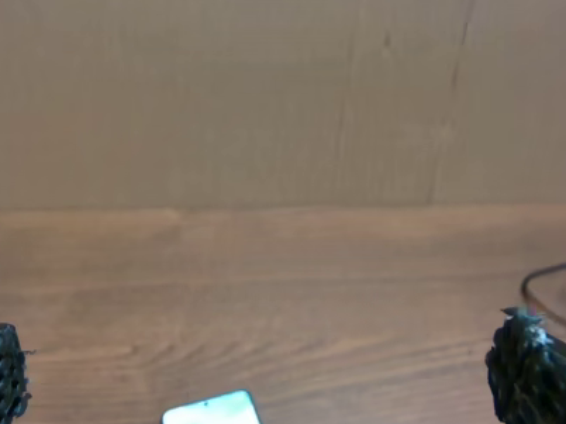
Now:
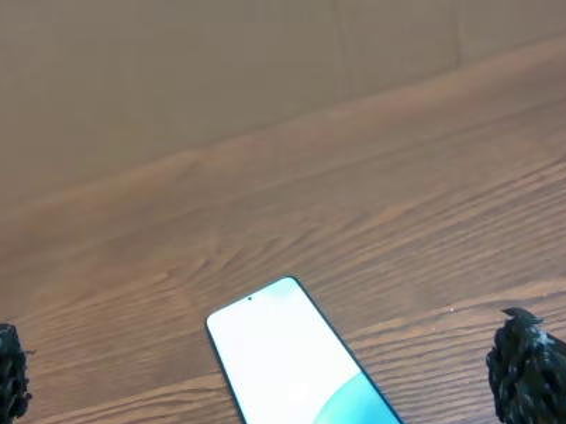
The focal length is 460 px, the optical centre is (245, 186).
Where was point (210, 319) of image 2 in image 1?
[166, 415]
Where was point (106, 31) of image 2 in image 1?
[129, 86]
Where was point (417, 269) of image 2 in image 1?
[353, 415]
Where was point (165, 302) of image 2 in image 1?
[125, 380]
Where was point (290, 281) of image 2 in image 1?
[245, 395]
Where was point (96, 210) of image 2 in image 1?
[71, 249]
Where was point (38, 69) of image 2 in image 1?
[53, 99]
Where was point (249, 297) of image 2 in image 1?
[206, 403]
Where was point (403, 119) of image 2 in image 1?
[370, 245]
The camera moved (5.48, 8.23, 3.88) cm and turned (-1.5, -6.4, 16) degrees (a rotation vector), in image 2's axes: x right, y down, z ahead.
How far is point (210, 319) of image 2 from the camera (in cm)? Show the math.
In image 1: (166, 415)
Lens distortion: small
Corrected for the turn = (166, 415) rotated by (1.5, 6.4, -16) degrees = (281, 405)
Disparity in y = 405 - 319 = 86 px
Pixels from centre = 405 - 186 = 219 px
Depth = (focal length * move down - pixels from centre * move ahead) / disparity = (460 * 8.23 - 219 * 3.88) / 86 = (3785.8 - 849.72) / 86 = 2936.08 / 86 = 34.1 cm
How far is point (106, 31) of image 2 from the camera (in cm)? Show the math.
In image 1: (129, 86)
Lens distortion: small
Corrected for the turn = (129, 86) rotated by (1.5, 6.4, -16) degrees = (157, 104)
Disparity in y = 104 - 31 = 73 px
Pixels from centre = 104 - 186 = -82 px
Depth = (focal length * move down - pixels from centre * move ahead) / disparity = (460 * 8.23 - (-82) * 3.88) / 73 = (3785.8 - (-318.16)) / 73 = 4103.96 / 73 = 56.2 cm
